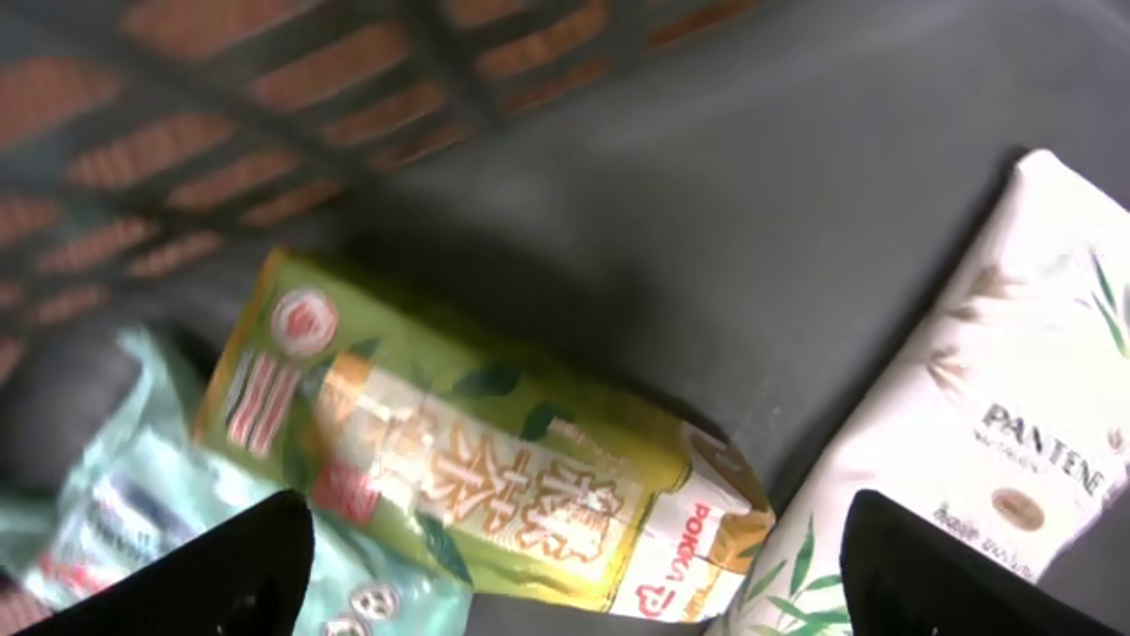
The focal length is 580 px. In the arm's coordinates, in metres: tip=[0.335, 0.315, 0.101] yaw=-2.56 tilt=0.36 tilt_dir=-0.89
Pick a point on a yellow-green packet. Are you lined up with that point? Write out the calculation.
Yellow-green packet: at (512, 470)
Going straight down, the gripper lands at: (568, 450)
Offset right in the picture ≈ -0.012 m
Offset up in the picture ≈ -0.004 m
Picture right, in the arm's axes = (cos(yaw), sin(yaw)) = (cos(-2.56), sin(-2.56)) = (-0.836, -0.549)
Picture up, in the arm's axes = (-sin(yaw), cos(yaw)) = (0.549, -0.836)
Move = offset right × picture right + offset up × picture up = -0.012 × (-0.836, -0.549) + (-0.004) × (0.549, -0.836) = (0.008, 0.010) m
New position = tip + move = (0.335, 0.315) + (0.008, 0.010) = (0.343, 0.325) m
Distance to move = √(0.008² + 0.010²) = 0.013 m
Lined up (within 0.02 m)? 0.013 < 0.02, so yes
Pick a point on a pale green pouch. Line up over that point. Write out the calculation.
Pale green pouch: at (150, 492)
Going straight down, the gripper lands at: (568, 450)
Offset right in the picture ≈ -0.114 m
Offset up in the picture ≈ -0.020 m
Picture right, in the arm's axes = (cos(yaw), sin(yaw)) = (cos(-2.56), sin(-2.56)) = (-0.836, -0.549)
Picture up, in the arm's axes = (-sin(yaw), cos(yaw)) = (0.549, -0.836)
Move = offset right × picture right + offset up × picture up = -0.114 × (-0.836, -0.549) + (-0.020) × (0.549, -0.836) = (0.084, 0.079) m
New position = tip + move = (0.335, 0.315) + (0.084, 0.079) = (0.419, 0.394) m
Distance to move = √(0.084² + 0.079²) = 0.115 m
Lined up to begin with (within 0.02 m)? 0.115 ≥ 0.02, so no
